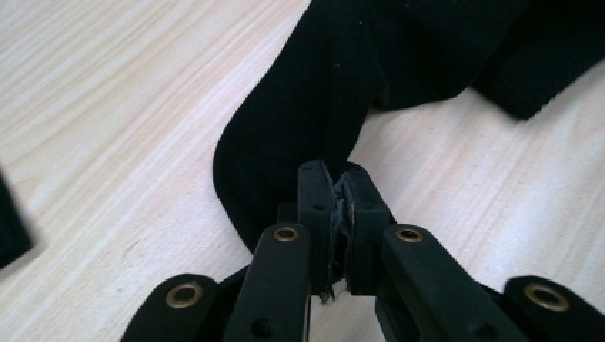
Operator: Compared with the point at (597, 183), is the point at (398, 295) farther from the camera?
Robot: No
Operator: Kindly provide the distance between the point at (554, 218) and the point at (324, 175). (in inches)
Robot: 3.8
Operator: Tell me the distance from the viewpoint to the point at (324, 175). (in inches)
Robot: 3.8
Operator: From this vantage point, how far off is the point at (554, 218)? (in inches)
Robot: 4.8
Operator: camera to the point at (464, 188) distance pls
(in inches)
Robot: 5.0
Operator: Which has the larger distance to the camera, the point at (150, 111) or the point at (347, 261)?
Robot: point at (150, 111)
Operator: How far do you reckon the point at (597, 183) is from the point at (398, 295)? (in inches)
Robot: 4.5
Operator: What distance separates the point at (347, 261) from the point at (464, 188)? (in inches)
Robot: 2.9
